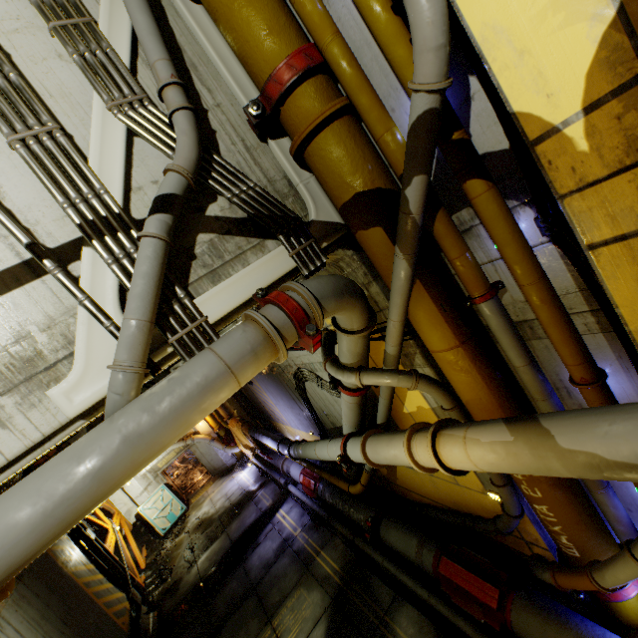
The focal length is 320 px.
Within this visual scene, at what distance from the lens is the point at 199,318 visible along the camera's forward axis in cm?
321

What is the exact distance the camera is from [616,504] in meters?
4.00

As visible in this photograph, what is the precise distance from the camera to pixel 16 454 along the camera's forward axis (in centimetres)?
254

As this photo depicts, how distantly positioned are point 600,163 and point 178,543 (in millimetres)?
19720

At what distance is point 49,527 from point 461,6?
15.0 feet

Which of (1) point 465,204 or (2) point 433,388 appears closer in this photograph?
(1) point 465,204

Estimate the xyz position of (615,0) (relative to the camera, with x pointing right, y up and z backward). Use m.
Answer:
(1.66, 1.79, -1.79)

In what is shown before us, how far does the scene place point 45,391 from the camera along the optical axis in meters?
2.68

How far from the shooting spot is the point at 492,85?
2682mm

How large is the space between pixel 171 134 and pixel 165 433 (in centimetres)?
302

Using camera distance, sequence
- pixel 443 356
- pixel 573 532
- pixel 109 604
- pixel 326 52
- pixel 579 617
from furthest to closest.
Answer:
pixel 109 604 → pixel 579 617 → pixel 573 532 → pixel 443 356 → pixel 326 52

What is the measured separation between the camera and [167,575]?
13422mm

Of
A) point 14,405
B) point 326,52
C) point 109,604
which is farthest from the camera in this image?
point 109,604

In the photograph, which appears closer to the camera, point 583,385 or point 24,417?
point 24,417

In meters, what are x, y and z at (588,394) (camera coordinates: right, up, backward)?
(2.80, -0.78, -3.31)

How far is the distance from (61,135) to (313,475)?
470 inches

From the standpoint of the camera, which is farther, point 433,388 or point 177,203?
point 433,388

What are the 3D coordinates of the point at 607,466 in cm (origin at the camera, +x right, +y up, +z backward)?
(193, -98, -213)

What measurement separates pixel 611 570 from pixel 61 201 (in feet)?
23.0

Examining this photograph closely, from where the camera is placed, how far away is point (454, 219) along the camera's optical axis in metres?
3.69

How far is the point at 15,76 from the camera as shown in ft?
9.28

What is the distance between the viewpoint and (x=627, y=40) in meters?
1.84

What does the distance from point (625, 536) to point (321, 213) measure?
5.72 metres
